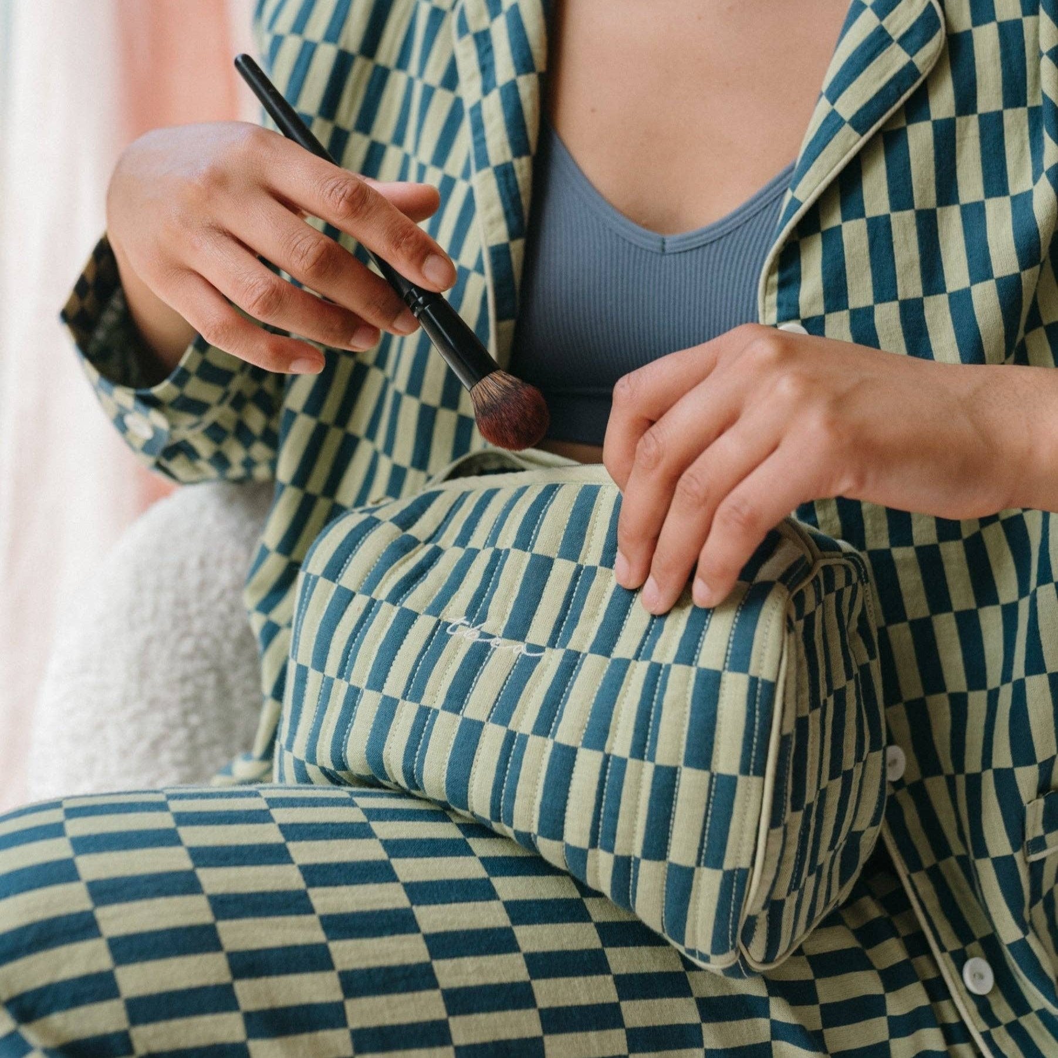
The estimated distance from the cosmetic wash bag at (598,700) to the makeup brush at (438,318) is 16 cm.
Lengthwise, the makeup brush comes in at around 18 cm.
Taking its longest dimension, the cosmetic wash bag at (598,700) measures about 22 cm.
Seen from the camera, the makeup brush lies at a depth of 64 cm.
